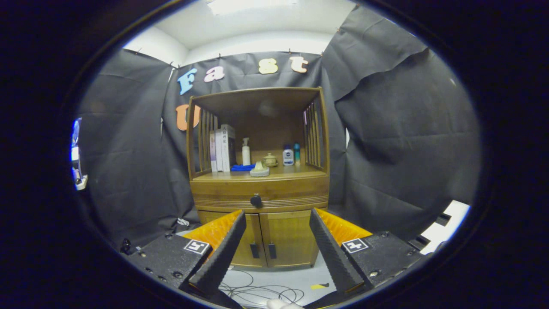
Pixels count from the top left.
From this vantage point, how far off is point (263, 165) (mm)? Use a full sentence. Measured from the camera, point (263, 165) is 541 mm away.
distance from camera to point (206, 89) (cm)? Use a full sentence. The z-distance from the camera to point (206, 89) is 105.0 cm.
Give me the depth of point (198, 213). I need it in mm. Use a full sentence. From where the picture was taken, point (198, 213) is about 465 mm away.
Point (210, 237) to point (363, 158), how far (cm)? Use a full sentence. The actual distance between point (210, 237) and point (363, 158) is close to 102.8 cm.
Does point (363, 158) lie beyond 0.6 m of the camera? yes
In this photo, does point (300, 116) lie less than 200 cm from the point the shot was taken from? yes
